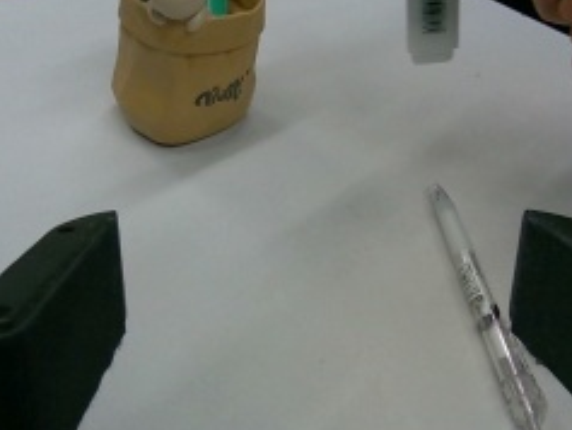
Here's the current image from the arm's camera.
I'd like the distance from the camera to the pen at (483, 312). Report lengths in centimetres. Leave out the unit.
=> 25.1
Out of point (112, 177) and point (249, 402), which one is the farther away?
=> point (112, 177)
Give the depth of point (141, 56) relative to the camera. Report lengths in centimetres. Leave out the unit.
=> 27.0
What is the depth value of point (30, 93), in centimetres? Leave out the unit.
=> 31.5
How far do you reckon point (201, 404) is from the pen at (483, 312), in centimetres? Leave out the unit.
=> 13.8
